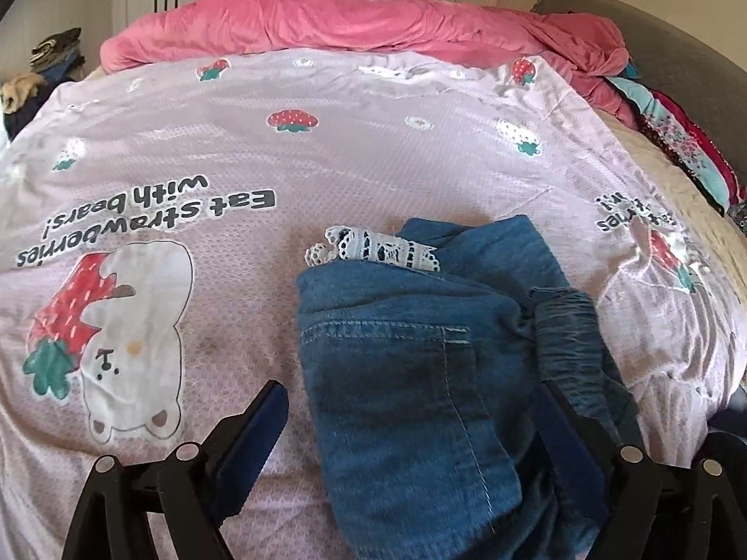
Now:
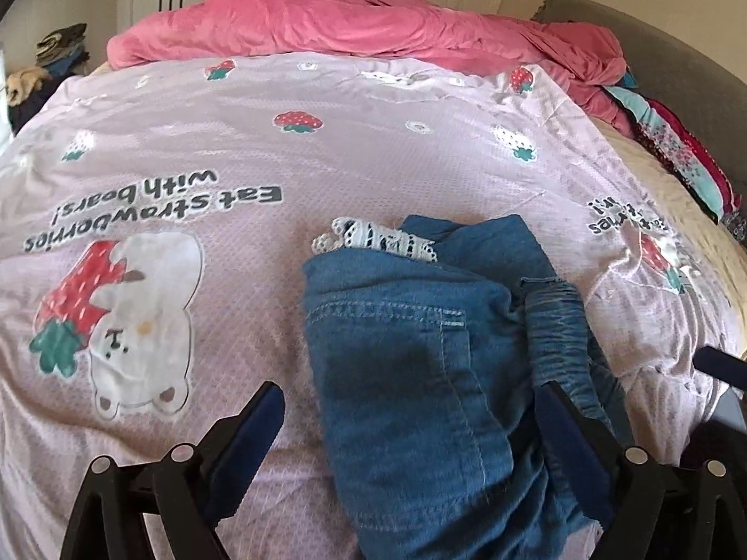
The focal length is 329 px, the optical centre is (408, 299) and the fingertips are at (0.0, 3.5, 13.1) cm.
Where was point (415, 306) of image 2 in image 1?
[416, 325]
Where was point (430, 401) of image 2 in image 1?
[432, 428]
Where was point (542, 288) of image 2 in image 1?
[552, 299]
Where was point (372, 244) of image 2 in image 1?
[368, 254]
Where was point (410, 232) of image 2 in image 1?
[410, 238]
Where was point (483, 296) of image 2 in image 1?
[489, 310]
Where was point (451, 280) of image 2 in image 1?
[455, 293]
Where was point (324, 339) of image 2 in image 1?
[318, 362]
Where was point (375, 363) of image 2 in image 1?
[373, 388]
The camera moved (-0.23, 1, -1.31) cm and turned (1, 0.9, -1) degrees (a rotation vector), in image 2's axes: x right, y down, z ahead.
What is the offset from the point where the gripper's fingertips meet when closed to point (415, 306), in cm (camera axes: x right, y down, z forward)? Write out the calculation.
Match in image 1: (416, 325)
Lens distortion: small
Corrected for the turn = (416, 325) rotated by (-1, -0.9, 1) degrees = (410, 331)
Parallax in y = 331 - 306 = 25 px
Pixels from centre = 331 - 299 = 32 px
Depth = (focal length × move down - pixels from centre × move ahead) / parallax = (329 × 1 - 32 × (-1.31)) / 25 = (329 - (-41.92)) / 25 = 370.92 / 25 = 14.8 cm
Right of the camera = (x - centre x) × depth / focal length = (415 - 408) × 14.8 / 329 = 0.3 cm
Down from the camera = (y - centre y) × depth / focal length = (306 - 299) × 14.8 / 329 = 0.3 cm
Offset = (right, down, depth) - fingertips = (0.3, 0.3, 14.8) - (0.0, 3.5, 13.1) = (0.3, -3.2, 1.7) cm
Would the fingertips close on that exact spot? no
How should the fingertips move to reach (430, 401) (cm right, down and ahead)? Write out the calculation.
Match in image 1: (432, 428)
Lens distortion: too large to triangulate
Estimated depth ≈ 12.8 cm
Right of the camera = (x - centre x) × depth / focal length = (430 - 408) × 12.8 / 329 = 0.9 cm
Down from the camera = (y - centre y) × depth / focal length = (401 - 299) × 12.8 / 329 = 4.0 cm
Offset = (right, down, depth) - fingertips = (0.9, 4.0, 12.8) - (0.0, 3.5, 13.1) = (0.9, 0.5, -0.3) cm
Would the fingertips close on that exact spot? yes
